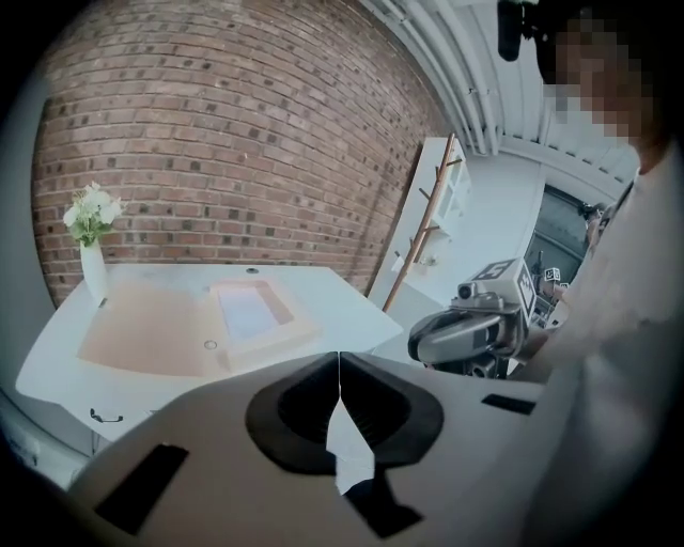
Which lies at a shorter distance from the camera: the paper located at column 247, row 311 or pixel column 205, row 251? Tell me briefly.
The paper located at column 247, row 311, I think.
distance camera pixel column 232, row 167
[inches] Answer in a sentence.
It's about 20.1 in away.
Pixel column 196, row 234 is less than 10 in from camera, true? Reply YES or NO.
NO.
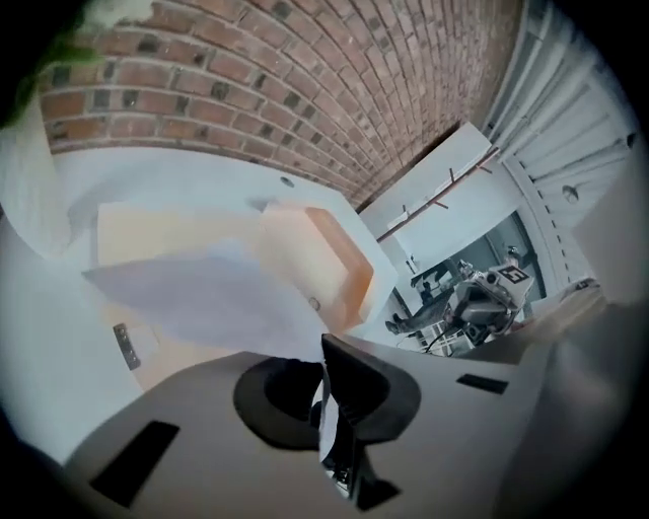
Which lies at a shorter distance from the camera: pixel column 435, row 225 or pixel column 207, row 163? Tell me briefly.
Pixel column 207, row 163, I think.
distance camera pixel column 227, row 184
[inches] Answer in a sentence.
It's about 12.0 in away.
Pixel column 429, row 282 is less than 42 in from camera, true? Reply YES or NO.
NO.
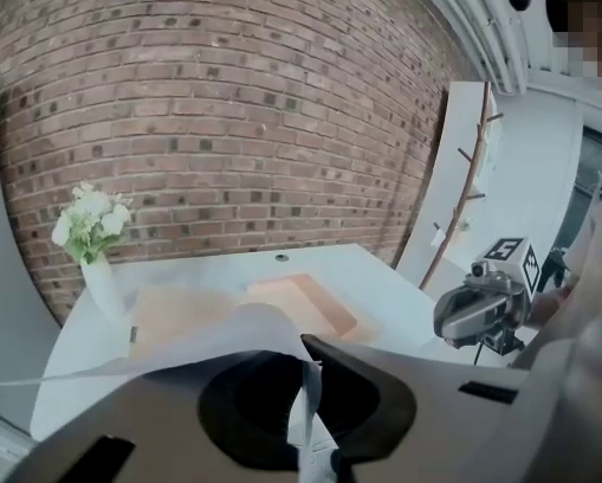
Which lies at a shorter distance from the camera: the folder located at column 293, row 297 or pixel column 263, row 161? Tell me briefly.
The folder located at column 293, row 297, I think.
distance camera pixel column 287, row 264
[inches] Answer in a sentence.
It's about 27.1 in away.
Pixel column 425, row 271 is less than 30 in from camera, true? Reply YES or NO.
NO.
